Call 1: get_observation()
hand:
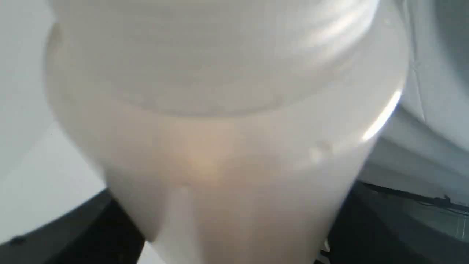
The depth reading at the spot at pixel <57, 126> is 23.9 cm.
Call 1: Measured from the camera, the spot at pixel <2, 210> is 21.7 cm away.
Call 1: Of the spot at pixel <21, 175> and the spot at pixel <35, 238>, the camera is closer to the spot at pixel <35, 238>.
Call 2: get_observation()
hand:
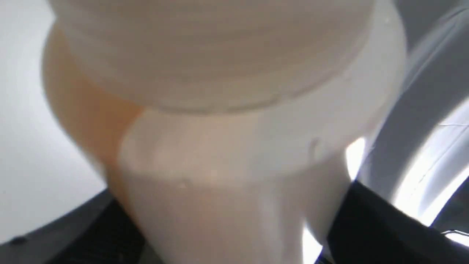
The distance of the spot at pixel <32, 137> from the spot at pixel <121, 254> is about 25.4 cm.
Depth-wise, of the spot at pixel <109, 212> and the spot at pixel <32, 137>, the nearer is the spot at pixel <109, 212>.
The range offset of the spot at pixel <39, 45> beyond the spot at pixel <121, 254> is 16.0 cm.
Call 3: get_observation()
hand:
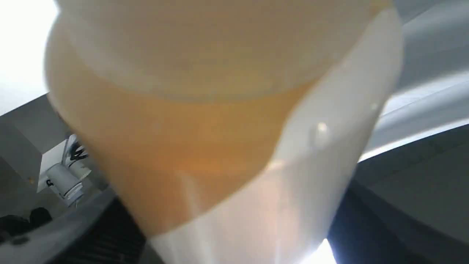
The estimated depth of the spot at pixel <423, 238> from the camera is 7.2 cm.
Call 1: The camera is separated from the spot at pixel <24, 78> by 21.5 cm.
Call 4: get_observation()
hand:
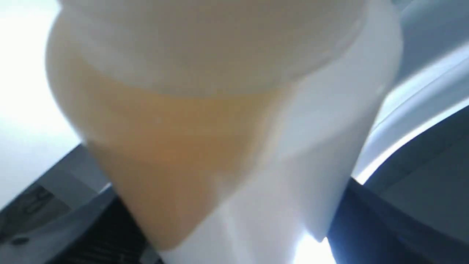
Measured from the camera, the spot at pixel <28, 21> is 30.9 cm away.
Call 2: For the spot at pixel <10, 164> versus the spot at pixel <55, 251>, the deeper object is the spot at pixel <10, 164>.
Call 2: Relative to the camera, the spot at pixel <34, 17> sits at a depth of 23.7 cm.
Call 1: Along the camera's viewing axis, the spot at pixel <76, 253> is 6.8 cm out.
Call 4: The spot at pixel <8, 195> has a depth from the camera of 45.1 cm.
